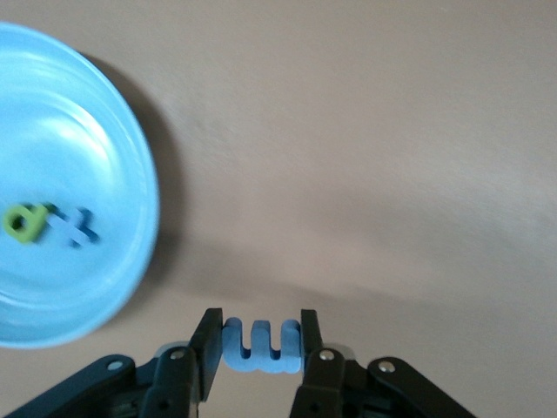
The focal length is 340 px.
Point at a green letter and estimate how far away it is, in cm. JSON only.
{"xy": [25, 221], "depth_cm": 22.8}
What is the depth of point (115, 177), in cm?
22.1
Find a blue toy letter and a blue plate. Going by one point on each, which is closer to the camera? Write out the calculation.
Blue toy letter: at (261, 347), depth ≈ 14.6 cm
Blue plate: at (62, 131), depth ≈ 22.0 cm
Comparison: 14.6 < 22.0
Closer to the camera: blue toy letter
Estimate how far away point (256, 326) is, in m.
0.149
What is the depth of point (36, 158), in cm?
22.4
